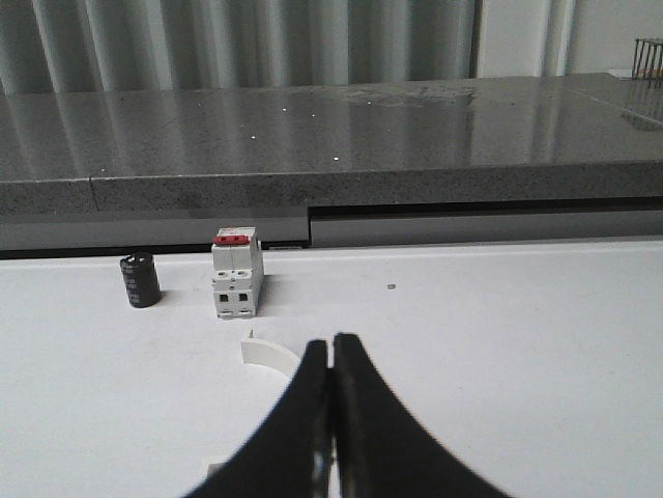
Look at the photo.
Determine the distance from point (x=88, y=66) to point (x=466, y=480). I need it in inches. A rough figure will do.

56 in

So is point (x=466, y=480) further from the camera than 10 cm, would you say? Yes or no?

no

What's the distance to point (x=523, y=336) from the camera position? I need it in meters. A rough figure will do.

0.43 m

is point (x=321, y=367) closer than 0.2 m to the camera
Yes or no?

yes

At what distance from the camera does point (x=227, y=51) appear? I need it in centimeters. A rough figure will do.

122 cm

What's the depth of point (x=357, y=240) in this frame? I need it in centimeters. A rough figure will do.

59 cm

